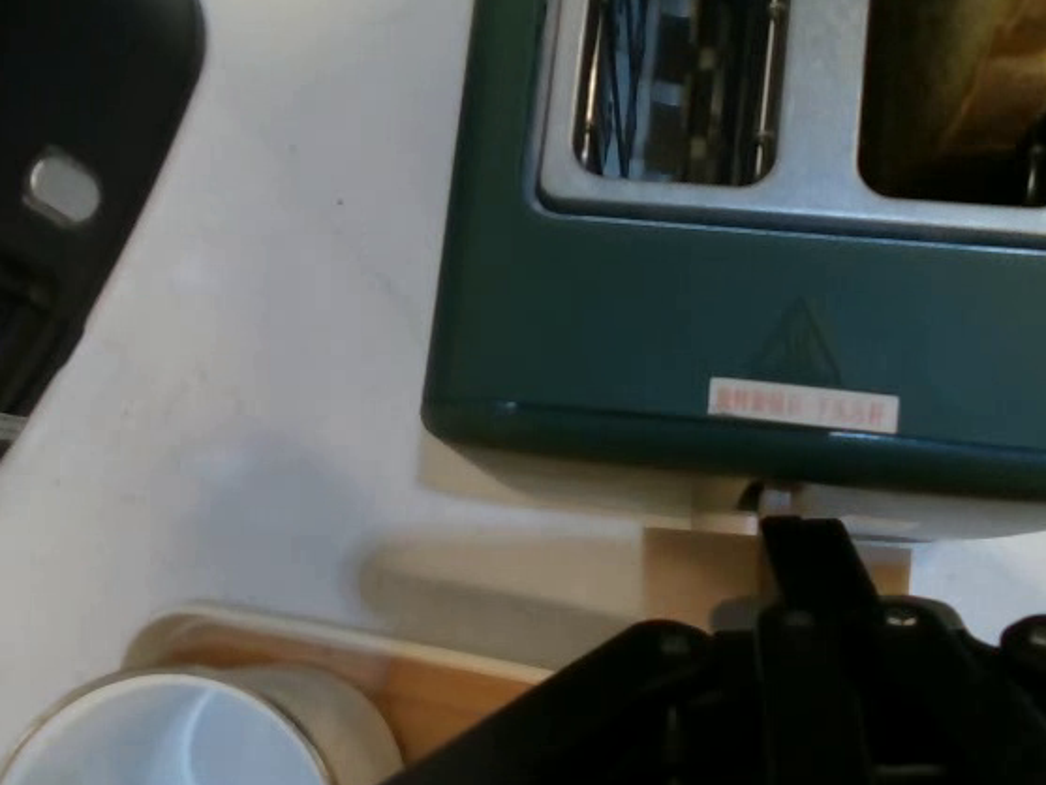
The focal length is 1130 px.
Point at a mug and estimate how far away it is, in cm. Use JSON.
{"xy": [248, 750], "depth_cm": 33.5}
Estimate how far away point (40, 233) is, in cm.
32.8
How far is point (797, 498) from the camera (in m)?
0.215
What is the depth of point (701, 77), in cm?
34.7
